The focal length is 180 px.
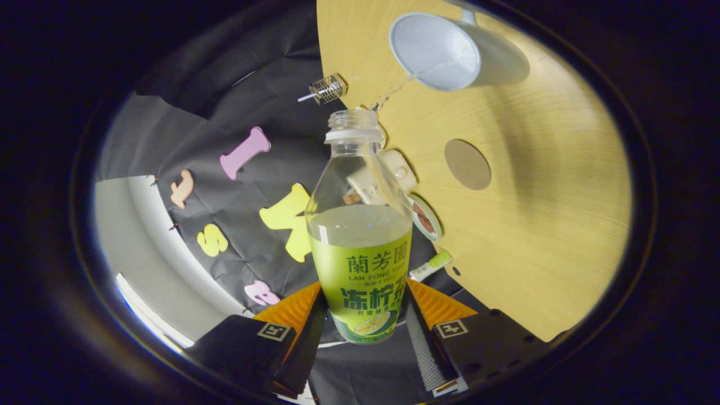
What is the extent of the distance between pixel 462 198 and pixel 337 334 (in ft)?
3.951

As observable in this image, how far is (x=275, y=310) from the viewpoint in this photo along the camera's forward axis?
82mm

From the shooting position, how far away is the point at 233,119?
616 mm

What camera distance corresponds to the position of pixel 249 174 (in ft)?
2.314

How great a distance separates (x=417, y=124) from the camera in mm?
372

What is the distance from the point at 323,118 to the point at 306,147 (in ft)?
0.525

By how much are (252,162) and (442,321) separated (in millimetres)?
890

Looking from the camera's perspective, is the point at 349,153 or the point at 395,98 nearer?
the point at 349,153

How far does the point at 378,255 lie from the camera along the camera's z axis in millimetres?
87

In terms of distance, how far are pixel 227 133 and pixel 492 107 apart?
1.024 metres

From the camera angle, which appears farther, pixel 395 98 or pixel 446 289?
pixel 446 289

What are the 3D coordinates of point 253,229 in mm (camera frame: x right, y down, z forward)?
(-549, 129, 768)

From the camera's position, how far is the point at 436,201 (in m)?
0.573

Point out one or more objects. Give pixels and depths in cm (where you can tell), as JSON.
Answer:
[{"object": "round coaster", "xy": [467, 164], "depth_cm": 30.0}, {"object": "cup", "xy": [444, 53]}, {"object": "table", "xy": [551, 214]}]

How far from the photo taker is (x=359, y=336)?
109 millimetres

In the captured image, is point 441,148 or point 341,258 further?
point 441,148

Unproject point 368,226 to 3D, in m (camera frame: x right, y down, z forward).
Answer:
(0.002, 0.011, 0.085)

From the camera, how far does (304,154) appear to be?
70.3 cm
